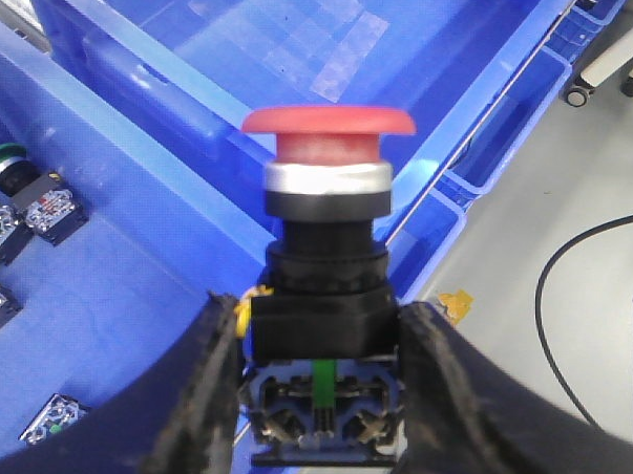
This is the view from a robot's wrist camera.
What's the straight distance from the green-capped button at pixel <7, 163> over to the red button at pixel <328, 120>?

approx 14.3 inches

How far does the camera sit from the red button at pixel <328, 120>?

The camera is 4.0 inches from the red button at pixel <328, 120>.

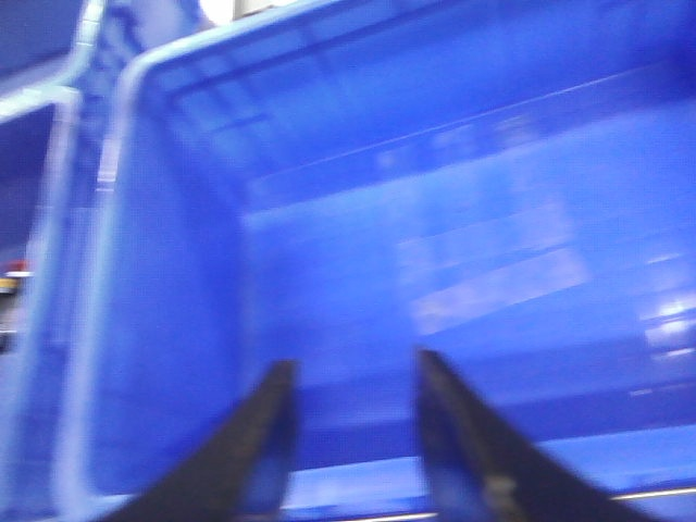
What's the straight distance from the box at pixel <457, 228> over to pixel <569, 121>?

approx 5.0 inches

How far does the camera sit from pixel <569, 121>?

The camera is 17.5 inches from pixel <569, 121>.

